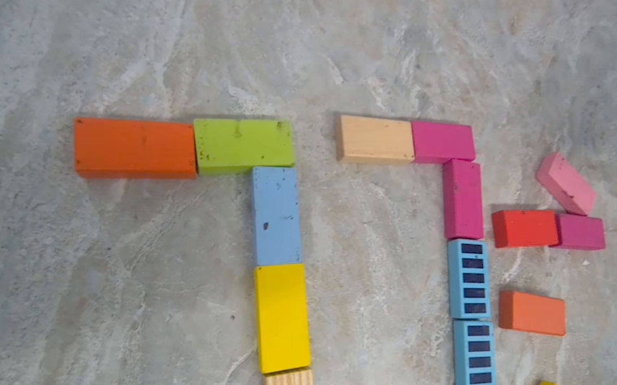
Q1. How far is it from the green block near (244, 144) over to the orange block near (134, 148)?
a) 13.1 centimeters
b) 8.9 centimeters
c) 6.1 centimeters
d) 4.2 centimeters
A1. c) 6.1 centimeters

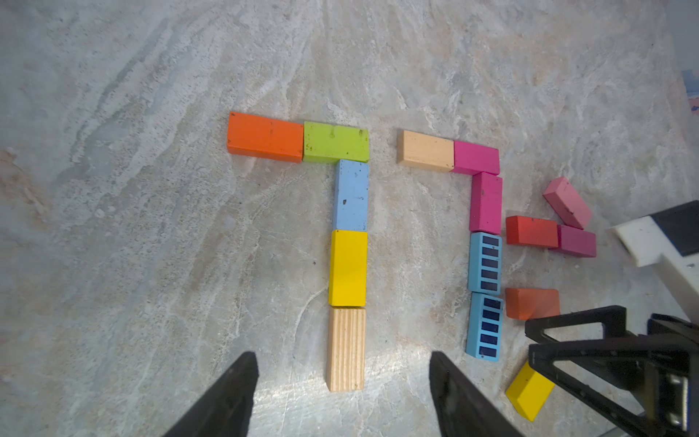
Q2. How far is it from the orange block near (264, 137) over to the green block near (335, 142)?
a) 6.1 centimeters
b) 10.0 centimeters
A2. a) 6.1 centimeters

